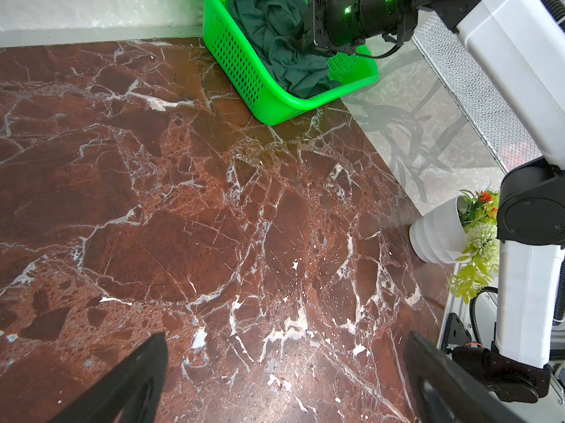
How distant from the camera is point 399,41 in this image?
29.3 centimetres

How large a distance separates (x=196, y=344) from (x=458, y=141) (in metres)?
0.65

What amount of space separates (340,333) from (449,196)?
48.0cm

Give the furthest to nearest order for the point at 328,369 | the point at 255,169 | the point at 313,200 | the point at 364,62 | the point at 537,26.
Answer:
the point at 364,62, the point at 313,200, the point at 255,169, the point at 328,369, the point at 537,26

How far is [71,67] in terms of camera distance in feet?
0.96

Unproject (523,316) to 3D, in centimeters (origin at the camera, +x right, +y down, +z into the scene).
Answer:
(33.4, 13.6, 32.4)

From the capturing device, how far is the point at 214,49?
0.40 m

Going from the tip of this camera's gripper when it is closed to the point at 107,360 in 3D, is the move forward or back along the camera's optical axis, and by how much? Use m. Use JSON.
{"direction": "forward", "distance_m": 0.125}

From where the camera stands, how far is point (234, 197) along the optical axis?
34.6 centimetres

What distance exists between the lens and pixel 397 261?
492 millimetres

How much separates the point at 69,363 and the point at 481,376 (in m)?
0.57

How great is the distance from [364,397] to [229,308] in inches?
9.26

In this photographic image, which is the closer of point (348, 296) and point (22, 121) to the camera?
point (22, 121)

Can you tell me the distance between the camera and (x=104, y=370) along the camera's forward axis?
216 millimetres

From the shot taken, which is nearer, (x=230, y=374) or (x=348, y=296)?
(x=230, y=374)

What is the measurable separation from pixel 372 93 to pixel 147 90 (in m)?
0.53

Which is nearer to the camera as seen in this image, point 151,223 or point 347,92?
point 151,223

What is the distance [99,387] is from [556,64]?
0.38 m

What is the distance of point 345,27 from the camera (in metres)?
0.32

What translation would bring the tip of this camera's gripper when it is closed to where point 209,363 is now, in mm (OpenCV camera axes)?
(-79, 103, 164)

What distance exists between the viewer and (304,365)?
1.024 ft

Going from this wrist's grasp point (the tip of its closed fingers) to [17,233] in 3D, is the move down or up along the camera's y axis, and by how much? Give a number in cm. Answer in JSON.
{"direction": "up", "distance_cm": 3.2}

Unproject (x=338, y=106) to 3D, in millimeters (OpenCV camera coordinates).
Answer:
(142, -246, 590)

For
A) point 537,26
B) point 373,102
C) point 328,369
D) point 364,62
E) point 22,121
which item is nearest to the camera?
point 537,26

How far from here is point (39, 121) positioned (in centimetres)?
25.6

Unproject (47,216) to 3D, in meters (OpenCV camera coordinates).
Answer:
(-0.227, 0.005, 0.232)

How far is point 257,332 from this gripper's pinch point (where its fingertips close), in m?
0.22
